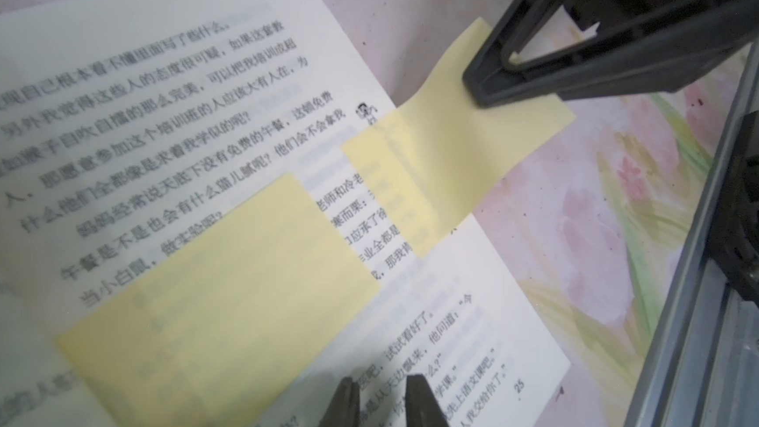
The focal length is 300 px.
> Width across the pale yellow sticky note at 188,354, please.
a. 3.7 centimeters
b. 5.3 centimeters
b
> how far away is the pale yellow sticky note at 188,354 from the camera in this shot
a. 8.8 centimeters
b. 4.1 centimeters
a
